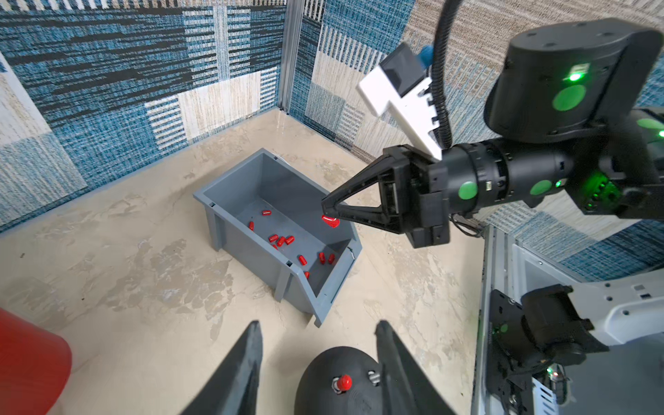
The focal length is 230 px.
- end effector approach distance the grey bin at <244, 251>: 0.229 meters.
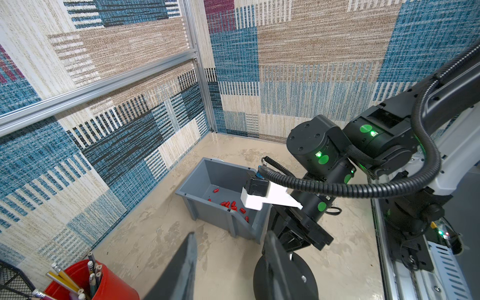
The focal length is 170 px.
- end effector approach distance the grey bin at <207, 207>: 0.267 meters.
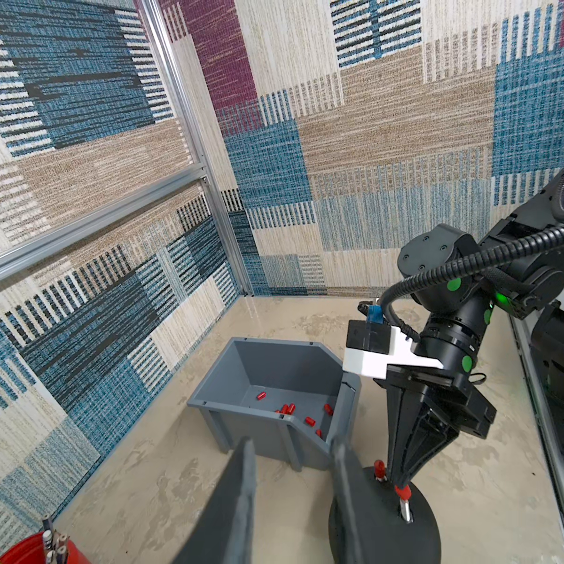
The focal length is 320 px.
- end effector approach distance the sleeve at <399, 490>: 0.126 meters.
